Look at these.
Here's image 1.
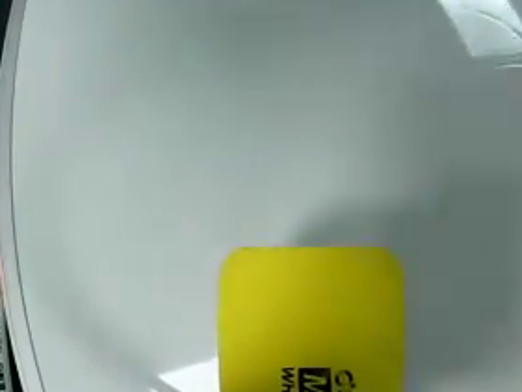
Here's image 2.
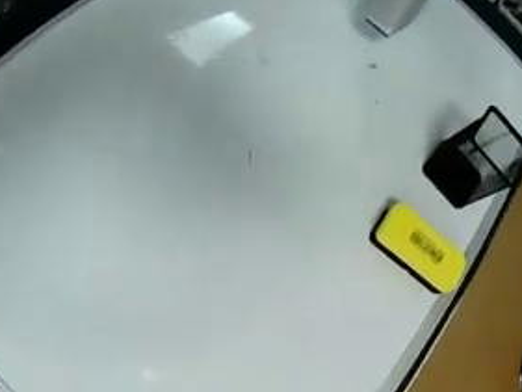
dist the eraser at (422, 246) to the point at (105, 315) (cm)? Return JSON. {"result_cm": 32.3}
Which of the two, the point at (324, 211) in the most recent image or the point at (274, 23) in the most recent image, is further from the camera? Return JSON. {"result": "point at (274, 23) in the most recent image"}
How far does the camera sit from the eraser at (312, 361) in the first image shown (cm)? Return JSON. {"result_cm": 9.4}
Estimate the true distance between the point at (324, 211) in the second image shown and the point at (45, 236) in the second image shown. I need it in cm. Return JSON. {"result_cm": 28.1}
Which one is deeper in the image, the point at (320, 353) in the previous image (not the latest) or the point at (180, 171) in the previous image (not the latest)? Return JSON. {"result": "point at (180, 171) in the previous image (not the latest)"}
